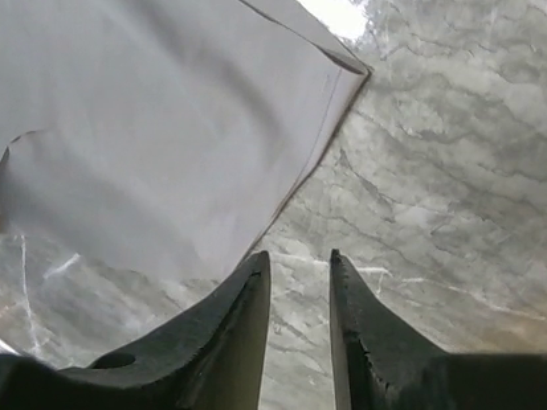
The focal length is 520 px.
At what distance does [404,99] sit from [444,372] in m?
0.144

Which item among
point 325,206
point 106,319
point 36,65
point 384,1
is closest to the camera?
point 384,1

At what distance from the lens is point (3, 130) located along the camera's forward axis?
27.5 centimetres

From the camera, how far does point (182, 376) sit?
68 millimetres

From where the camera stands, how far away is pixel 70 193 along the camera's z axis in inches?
10.80

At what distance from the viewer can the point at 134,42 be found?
20.8 cm

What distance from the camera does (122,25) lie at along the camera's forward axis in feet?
0.678

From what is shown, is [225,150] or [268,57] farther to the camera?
[225,150]

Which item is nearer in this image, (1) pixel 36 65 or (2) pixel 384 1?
(2) pixel 384 1

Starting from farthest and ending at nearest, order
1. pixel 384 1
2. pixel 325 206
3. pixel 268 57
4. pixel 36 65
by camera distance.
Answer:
1. pixel 36 65
2. pixel 325 206
3. pixel 268 57
4. pixel 384 1

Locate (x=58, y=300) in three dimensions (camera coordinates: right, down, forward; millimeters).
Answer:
(-134, 60, 338)

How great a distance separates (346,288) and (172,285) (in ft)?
0.574

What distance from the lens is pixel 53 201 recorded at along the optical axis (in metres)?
0.285

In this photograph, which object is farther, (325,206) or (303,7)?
(325,206)

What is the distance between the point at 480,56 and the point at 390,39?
0.028m

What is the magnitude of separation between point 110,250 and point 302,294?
11.2cm

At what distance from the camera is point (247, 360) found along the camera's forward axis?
117 mm

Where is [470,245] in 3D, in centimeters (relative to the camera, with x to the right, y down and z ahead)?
(7.1, 1.4, 18.1)

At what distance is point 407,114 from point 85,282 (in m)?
0.222

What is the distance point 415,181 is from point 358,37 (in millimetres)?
53

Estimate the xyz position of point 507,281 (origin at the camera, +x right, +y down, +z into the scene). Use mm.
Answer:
(84, 27, 181)

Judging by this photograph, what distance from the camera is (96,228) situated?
279 mm

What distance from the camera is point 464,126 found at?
0.162m
